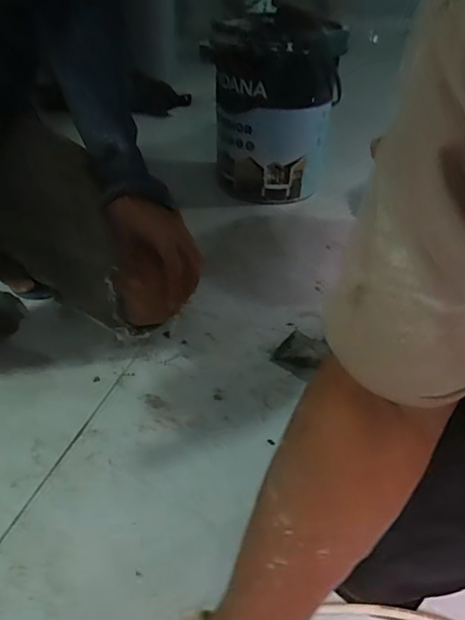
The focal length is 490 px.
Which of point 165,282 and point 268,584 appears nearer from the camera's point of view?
point 268,584

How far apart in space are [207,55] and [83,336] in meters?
2.156

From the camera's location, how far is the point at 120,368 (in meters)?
0.747

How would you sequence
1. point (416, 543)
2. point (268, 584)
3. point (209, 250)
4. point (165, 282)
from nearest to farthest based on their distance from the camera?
point (268, 584) → point (416, 543) → point (165, 282) → point (209, 250)

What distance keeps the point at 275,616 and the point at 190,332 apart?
0.531 metres

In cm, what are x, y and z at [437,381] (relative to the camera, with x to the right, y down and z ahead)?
(11.3, 3.9, 26.9)

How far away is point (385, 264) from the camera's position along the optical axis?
0.265m

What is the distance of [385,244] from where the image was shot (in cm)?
25.8

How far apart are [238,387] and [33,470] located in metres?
0.290

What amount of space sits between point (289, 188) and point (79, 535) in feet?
2.990

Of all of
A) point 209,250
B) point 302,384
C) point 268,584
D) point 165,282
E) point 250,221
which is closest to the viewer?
point 268,584

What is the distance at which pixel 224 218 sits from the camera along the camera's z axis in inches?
44.13

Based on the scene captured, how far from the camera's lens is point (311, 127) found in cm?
111.1

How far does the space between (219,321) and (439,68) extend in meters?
0.689

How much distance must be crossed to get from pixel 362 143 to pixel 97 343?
33.21 inches

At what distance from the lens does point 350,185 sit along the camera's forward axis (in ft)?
4.203

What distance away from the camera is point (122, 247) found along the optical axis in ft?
1.929

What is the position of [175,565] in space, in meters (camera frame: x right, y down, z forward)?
(-0.062, 0.275, 0.530)

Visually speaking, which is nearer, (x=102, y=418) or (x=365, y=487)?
(x=365, y=487)

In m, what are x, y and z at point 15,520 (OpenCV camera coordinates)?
(-0.242, 0.235, 0.553)

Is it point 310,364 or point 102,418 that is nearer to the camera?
point 102,418

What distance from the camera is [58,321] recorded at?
0.817 metres

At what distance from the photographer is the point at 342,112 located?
1.198m
